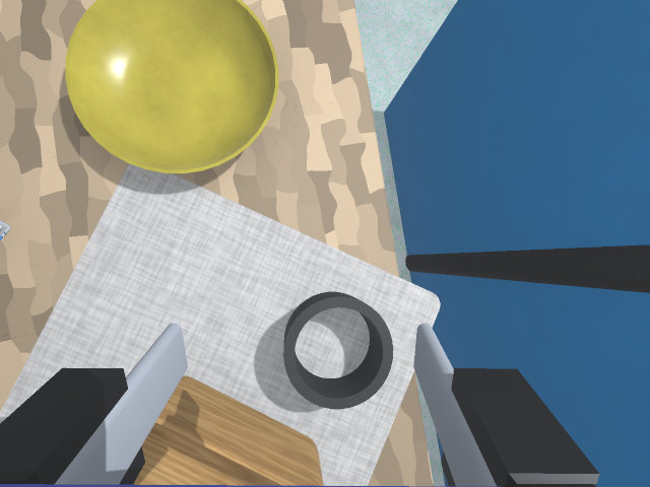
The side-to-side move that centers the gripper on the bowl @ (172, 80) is 14.2 centimetres left.
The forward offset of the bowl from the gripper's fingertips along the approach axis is 26.3 centimetres.
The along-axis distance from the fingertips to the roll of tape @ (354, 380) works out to 16.2 centimetres.
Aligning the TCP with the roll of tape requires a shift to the right.
